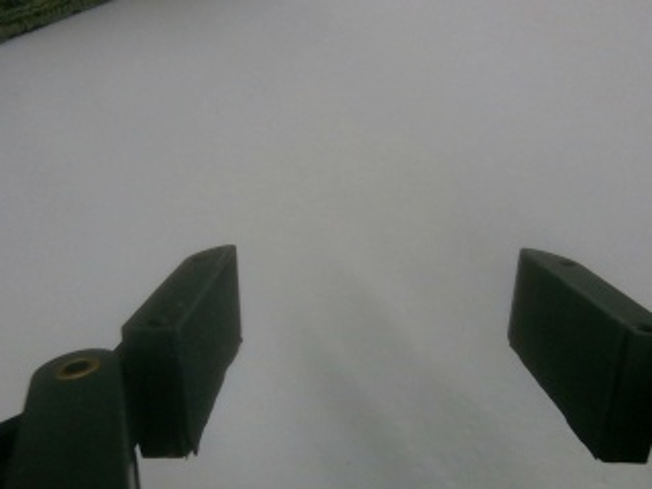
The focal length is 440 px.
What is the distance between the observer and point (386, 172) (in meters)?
0.229

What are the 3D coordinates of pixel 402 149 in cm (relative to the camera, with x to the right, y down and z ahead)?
(4.1, -5.1, 23.7)

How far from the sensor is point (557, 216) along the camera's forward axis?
212mm

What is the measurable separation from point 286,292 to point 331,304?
21 millimetres

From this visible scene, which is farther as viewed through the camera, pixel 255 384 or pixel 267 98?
pixel 267 98

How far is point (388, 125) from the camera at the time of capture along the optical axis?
0.806 feet

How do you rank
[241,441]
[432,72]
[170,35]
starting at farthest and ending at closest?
1. [170,35]
2. [432,72]
3. [241,441]

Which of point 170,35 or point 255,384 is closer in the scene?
point 255,384

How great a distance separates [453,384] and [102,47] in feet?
0.940

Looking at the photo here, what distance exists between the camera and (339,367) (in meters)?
0.178

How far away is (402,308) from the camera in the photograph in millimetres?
190

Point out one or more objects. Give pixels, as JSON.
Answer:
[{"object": "basket", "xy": [15, 17]}]

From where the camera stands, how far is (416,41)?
28.4 cm

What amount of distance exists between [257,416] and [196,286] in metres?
0.104

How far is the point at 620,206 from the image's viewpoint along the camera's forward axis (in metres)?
0.215

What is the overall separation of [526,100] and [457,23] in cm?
8.1

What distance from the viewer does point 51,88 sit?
26.6 cm

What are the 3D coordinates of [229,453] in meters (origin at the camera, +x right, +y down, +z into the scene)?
(-0.035, 0.077, 0.162)
